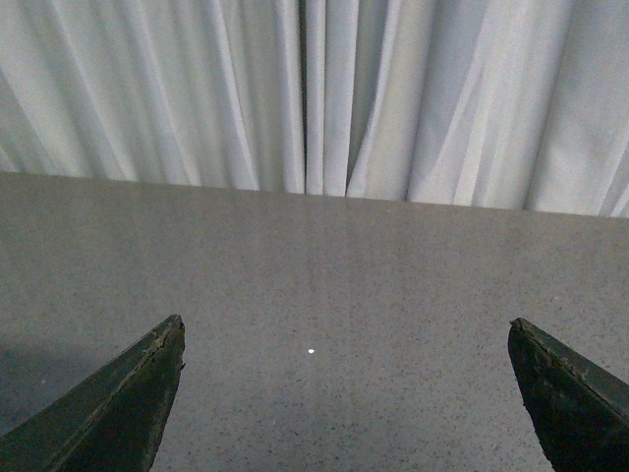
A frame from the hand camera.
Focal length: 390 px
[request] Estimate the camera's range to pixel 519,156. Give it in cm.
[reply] Maybe 59.3 centimeters.
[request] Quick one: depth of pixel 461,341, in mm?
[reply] It's about 398 millimeters away.
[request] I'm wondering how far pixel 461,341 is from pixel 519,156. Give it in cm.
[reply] Around 34.3 centimeters, point to point.
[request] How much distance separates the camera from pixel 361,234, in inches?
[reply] The depth is 22.7 inches.
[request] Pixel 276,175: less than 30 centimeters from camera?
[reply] no
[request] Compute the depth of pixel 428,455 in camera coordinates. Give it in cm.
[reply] Around 30.1 centimeters.
